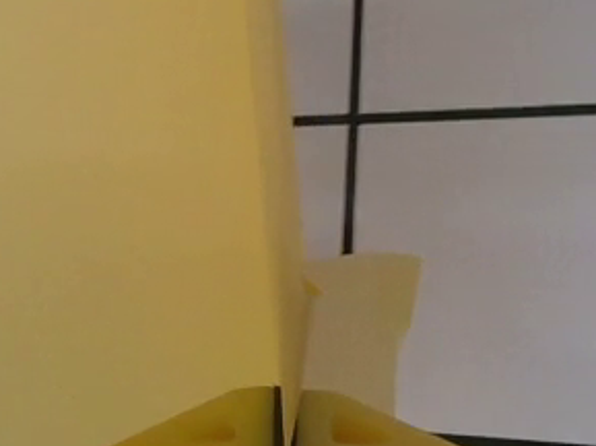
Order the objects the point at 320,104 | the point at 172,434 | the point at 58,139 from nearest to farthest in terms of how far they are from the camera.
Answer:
the point at 172,434
the point at 58,139
the point at 320,104

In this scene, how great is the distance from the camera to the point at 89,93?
0.123 metres

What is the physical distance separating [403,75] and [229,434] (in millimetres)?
209

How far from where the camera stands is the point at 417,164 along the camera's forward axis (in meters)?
0.265

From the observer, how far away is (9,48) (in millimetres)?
121

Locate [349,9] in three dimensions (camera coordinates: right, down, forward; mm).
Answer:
(18, -76, 285)

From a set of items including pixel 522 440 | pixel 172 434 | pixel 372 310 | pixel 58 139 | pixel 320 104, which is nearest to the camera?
pixel 172 434

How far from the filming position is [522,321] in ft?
0.802

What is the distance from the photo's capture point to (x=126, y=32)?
12.3 centimetres

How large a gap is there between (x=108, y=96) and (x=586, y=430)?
0.171 meters

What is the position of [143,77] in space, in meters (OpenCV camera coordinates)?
(-0.024, -0.022, 0.124)

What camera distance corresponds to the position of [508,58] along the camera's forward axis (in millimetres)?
264

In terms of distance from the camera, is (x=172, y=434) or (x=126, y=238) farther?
(x=126, y=238)

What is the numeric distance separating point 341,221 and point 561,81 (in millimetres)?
83

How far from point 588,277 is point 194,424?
18.4 centimetres

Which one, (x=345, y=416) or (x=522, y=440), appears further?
(x=522, y=440)

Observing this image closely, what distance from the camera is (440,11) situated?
0.902ft

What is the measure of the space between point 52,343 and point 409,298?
147 mm

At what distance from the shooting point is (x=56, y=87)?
0.403ft

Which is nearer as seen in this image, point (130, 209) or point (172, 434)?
point (172, 434)

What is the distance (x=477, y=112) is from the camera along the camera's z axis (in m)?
0.264

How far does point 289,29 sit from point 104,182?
17.8 cm

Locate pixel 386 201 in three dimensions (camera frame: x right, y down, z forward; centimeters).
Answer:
(2.8, -0.7, 26.5)
